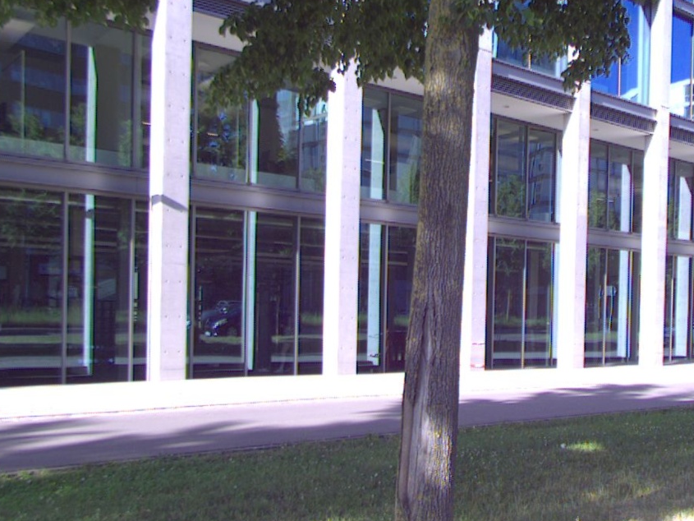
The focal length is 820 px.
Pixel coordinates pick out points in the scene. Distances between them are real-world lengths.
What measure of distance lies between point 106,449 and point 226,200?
9487 millimetres

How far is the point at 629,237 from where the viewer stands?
25311 mm

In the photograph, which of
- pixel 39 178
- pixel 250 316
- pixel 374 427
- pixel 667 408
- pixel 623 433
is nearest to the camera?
pixel 623 433

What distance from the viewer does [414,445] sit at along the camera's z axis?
859 centimetres

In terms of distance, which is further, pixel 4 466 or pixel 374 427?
pixel 374 427

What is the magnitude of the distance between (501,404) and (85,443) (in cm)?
646

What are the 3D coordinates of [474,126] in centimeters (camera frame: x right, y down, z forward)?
(66, -66, 421)

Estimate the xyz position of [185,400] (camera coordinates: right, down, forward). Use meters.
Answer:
(-2.31, 1.97, 12.02)

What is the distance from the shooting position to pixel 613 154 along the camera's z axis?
27595mm

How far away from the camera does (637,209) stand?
28354 millimetres

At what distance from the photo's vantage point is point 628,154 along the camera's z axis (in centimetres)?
2741

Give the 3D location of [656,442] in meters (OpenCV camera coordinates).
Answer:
(3.45, 1.94, 8.68)

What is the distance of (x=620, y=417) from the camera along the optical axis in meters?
10.8

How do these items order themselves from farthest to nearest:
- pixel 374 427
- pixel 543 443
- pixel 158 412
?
pixel 158 412 → pixel 374 427 → pixel 543 443

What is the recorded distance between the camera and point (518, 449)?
813cm

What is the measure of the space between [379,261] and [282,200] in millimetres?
4553

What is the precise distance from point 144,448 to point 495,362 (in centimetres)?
1482

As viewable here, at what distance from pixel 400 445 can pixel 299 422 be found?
6.84ft

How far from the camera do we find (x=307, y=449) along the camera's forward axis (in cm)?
865

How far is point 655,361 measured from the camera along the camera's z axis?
23.0m

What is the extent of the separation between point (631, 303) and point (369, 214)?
43.3 ft

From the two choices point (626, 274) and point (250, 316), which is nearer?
point (250, 316)

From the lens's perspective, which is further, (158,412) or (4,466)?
(158,412)
